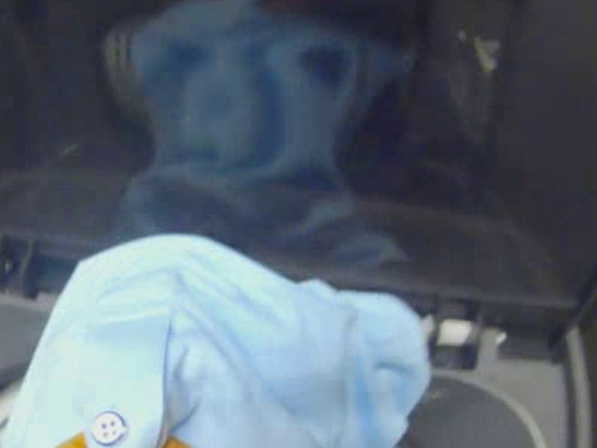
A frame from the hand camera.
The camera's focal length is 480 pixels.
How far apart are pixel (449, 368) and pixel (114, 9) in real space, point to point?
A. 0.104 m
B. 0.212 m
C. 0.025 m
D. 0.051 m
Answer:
B
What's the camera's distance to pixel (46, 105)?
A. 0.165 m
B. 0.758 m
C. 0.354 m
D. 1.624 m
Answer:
A
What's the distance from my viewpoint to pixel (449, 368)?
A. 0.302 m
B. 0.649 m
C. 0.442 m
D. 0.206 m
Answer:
D
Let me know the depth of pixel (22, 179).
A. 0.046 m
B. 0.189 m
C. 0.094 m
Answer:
B
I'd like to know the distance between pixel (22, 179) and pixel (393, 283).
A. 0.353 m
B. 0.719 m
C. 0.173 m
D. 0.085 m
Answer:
C
